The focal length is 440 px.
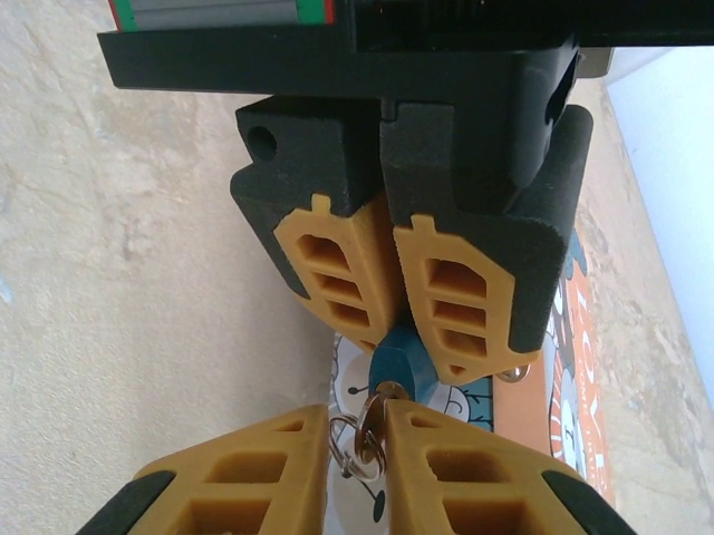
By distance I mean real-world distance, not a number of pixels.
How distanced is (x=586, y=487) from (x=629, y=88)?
66.9cm

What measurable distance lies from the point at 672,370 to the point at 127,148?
1.608 feet

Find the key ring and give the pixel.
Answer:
(357, 444)

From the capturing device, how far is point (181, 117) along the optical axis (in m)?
0.20

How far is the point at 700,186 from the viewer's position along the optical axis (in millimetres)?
519

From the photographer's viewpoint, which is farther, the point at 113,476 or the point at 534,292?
the point at 113,476

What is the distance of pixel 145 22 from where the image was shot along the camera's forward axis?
2.57 inches

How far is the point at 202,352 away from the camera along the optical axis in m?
0.18

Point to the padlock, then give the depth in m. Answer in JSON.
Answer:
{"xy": [398, 366], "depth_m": 0.097}

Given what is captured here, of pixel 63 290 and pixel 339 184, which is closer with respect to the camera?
pixel 339 184

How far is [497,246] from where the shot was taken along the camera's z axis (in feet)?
0.21

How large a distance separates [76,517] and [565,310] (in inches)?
7.35

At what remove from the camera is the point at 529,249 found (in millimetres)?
62

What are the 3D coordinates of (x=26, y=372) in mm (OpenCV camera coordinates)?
(-109, 36, 144)

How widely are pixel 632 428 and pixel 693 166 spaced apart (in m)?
0.35

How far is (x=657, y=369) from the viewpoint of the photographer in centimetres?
40.4

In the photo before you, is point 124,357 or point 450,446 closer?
point 450,446

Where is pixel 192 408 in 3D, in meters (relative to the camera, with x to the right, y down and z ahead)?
(-0.063, 0.056, 0.170)

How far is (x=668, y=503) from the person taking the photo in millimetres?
354
